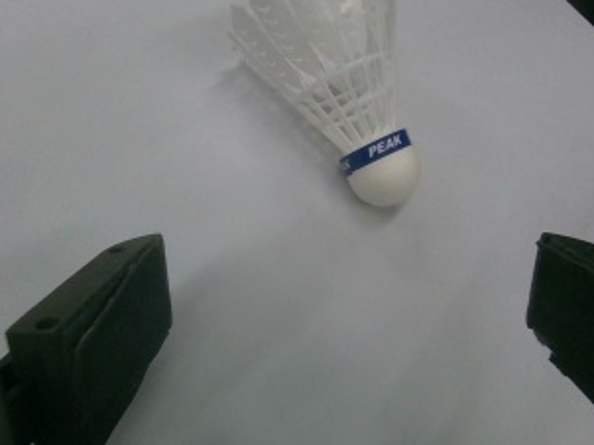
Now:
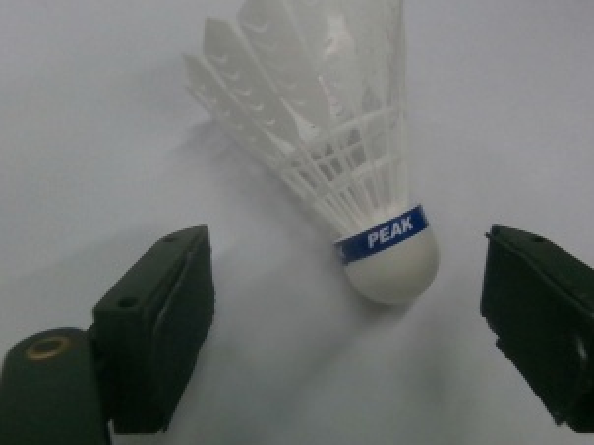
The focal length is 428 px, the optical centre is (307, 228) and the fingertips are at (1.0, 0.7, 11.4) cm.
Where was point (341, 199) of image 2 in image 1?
[348, 122]
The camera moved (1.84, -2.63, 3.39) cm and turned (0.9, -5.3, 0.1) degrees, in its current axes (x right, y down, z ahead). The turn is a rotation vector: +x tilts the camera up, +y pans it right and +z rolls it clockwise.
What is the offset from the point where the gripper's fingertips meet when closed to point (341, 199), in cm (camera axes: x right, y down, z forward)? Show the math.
Same point in image 1: (348, 122)
Lens distortion: small
Without the rotation = (348, 122) rotated by (-0.9, 5.3, -0.1) degrees = (388, 128)
Disparity in y = 128 − 199 = -71 px
Pixels from centre = 128 − 228 = -100 px
Depth = (focal length × move down − pixels from centre × move ahead) / disparity = (428 × (-2.63) − (-100) × 3.39) / (-71) = (-1125.64 − (-339)) / (-71) = -786.64 / (-71) = 11.1 cm
Right of the camera = (x − centre x) × depth / focal length = (341 − 307) × 11.1 / 428 = 0.9 cm
Down from the camera = (y − centre y) × depth / focal length = (199 − 228) × 11.1 / 428 = -0.8 cm
Offset = (right, down, depth) − fingertips = (0.9, -0.8, 11.1) − (1.0, 0.7, 11.4) = (-0.1, -1.5, -0.3) cm
Between the fingers? maybe
